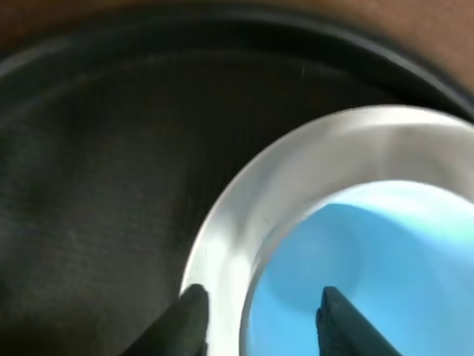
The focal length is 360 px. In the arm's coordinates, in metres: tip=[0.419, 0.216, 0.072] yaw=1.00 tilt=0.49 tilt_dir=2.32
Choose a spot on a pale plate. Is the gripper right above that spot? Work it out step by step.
Pale plate: pixel (224, 222)
Spot straight below the gripper: (243, 263)
Error right in the image: about -0.007 m
Error up in the image: about 0.017 m
Image right, in the arm's axes = (cos(yaw), sin(yaw)) = (cos(1.00), sin(1.00)) = (0.540, 0.841)
Image up, in the arm's axes = (-sin(yaw), cos(yaw)) = (-0.841, 0.540)
Move = error right * image right + error up * image up = -0.007 * (0.540, 0.841) + 0.017 * (-0.841, 0.540) = (-0.018, 0.003) m
New position = tip + move = (0.419, 0.216) + (-0.018, 0.003) = (0.401, 0.219) m
Length of the move = sqrt((-0.018)^2 + 0.003^2) = 0.018 m
Lined up (within 0.02 m)? 0.018 < 0.02, so yes
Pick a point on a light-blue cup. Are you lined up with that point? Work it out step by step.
Light-blue cup: pixel (396, 272)
Spot straight below the gripper: (243, 263)
Error right in the image: about 0.072 m
Error up in the image: about -0.008 m
Image right, in the arm's axes = (cos(yaw), sin(yaw)) = (cos(1.00), sin(1.00)) = (0.540, 0.841)
Image up, in the arm's axes = (-sin(yaw), cos(yaw)) = (-0.841, 0.540)
Move = error right * image right + error up * image up = 0.072 * (0.540, 0.841) + (-0.008) * (-0.841, 0.540) = (0.046, 0.056) m
New position = tip + move = (0.419, 0.216) + (0.046, 0.056) = (0.465, 0.272) m
Length of the move = sqrt(0.046^2 + 0.056^2) = 0.072 m
Lined up (within 0.02 m)? 0.072 >= 0.02, so no
